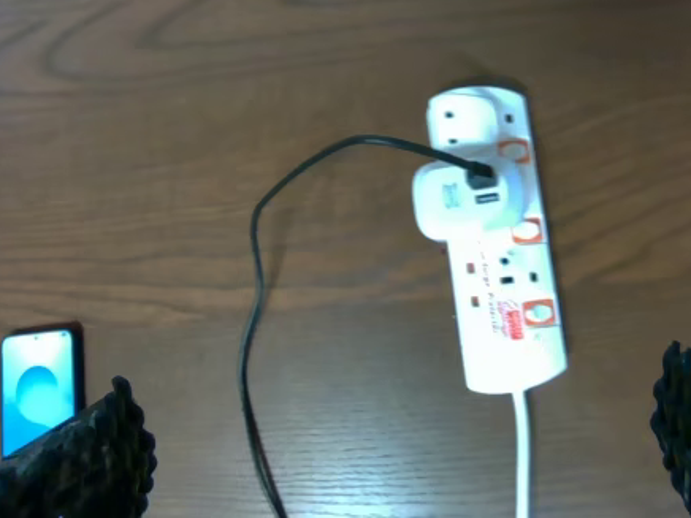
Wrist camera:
the phone forward separation from the jaw tips along the gripper's axis = 26.9 cm.
forward gripper travel left to the long white socket strip located at (477, 114) = 27.9 cm.
lateral gap from the gripper to the long white socket strip located at (477, 114) = 6.2 cm right.
lateral correction for the phone = 28.5 cm left.
